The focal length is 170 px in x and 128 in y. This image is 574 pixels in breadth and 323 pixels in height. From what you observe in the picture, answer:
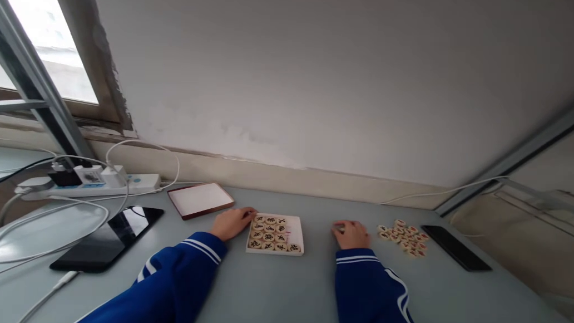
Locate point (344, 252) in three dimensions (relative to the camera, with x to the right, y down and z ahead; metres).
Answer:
(0.117, 0.247, 0.331)

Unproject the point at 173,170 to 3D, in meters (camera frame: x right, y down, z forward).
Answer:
(-0.326, 0.037, 0.501)

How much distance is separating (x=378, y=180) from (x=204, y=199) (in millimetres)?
537

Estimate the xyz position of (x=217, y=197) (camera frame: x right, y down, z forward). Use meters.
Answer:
(-0.181, 0.123, 0.444)

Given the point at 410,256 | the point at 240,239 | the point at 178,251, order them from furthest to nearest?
the point at 410,256, the point at 240,239, the point at 178,251

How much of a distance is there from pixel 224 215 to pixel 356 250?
11.51 inches

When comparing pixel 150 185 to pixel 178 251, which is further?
pixel 150 185

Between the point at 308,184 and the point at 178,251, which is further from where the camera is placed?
the point at 308,184

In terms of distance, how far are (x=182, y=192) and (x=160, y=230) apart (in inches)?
5.34

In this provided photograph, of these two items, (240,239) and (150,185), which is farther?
(150,185)

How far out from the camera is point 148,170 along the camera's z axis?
514 millimetres

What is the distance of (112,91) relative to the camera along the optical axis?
389mm

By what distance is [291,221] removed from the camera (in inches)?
16.55

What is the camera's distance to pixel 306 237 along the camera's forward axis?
0.413 meters

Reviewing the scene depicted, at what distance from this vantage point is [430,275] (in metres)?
0.356

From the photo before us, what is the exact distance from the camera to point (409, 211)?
63.5cm

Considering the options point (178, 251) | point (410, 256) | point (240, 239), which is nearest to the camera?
point (178, 251)

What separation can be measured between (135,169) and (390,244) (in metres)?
0.763

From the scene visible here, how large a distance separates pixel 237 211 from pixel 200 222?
0.291ft

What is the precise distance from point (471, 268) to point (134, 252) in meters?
0.732

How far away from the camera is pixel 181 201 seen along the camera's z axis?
416 mm

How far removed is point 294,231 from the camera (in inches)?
15.49

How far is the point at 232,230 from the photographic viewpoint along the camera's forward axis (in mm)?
326
